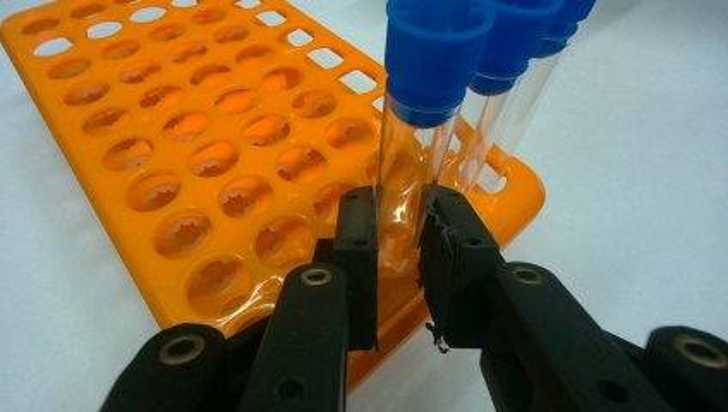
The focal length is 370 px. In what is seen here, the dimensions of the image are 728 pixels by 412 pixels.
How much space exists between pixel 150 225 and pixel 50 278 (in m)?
0.08

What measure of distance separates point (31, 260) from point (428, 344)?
6.89 inches

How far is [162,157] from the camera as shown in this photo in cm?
13.4

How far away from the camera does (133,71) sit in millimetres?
166

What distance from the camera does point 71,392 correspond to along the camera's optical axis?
13.3 cm

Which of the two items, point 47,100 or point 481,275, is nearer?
point 481,275

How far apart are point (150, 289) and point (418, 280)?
2.98 inches

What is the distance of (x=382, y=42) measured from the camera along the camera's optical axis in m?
0.26

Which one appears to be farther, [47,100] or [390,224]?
[47,100]

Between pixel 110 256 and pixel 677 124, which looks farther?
pixel 677 124

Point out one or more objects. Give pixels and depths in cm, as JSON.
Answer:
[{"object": "orange rack", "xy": [215, 172], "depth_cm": 13.5}]

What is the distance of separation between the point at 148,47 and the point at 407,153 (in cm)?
16.6

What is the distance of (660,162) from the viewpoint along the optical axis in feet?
0.66

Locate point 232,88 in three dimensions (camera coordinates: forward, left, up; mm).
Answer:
(156, 55, 50)

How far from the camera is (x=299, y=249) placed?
4.65 inches

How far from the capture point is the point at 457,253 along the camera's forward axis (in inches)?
2.97

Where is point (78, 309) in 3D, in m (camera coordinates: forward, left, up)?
(0.151, 0.117, -0.042)

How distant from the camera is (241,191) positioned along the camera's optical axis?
12.8 cm
